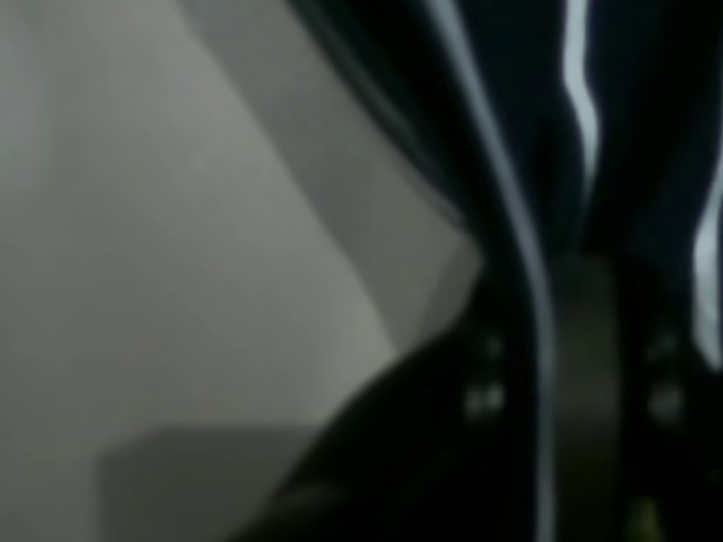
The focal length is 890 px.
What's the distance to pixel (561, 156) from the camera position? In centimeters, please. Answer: 11.5 cm
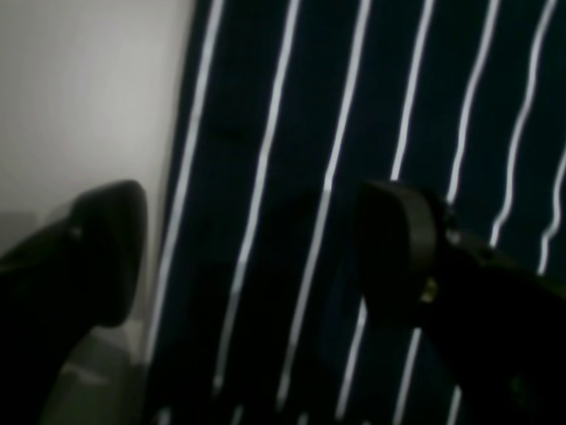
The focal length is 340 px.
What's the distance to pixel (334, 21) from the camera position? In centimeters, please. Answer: 13.4 cm
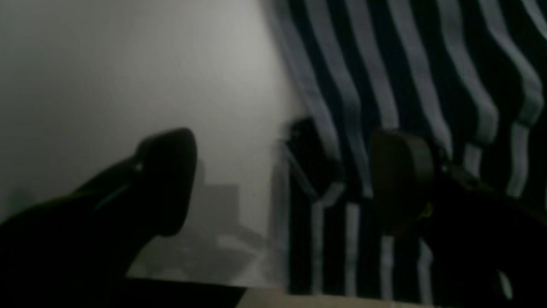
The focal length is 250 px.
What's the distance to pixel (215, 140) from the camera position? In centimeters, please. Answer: 20.2 cm
